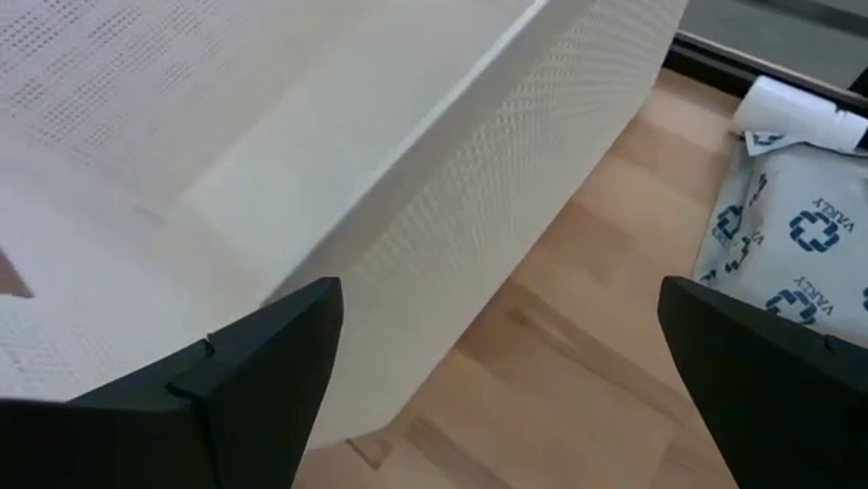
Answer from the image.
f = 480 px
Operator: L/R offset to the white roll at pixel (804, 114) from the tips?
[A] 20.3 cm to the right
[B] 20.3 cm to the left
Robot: A
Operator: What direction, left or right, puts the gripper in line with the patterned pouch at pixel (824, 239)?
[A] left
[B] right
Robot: B
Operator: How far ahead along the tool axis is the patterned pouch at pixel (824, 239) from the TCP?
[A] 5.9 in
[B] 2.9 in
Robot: A
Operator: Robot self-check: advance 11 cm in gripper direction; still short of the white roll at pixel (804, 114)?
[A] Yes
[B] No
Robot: A
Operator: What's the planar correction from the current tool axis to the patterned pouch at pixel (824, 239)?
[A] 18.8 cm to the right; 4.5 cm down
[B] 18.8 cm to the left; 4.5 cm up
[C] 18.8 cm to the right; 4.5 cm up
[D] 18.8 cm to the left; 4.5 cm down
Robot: A
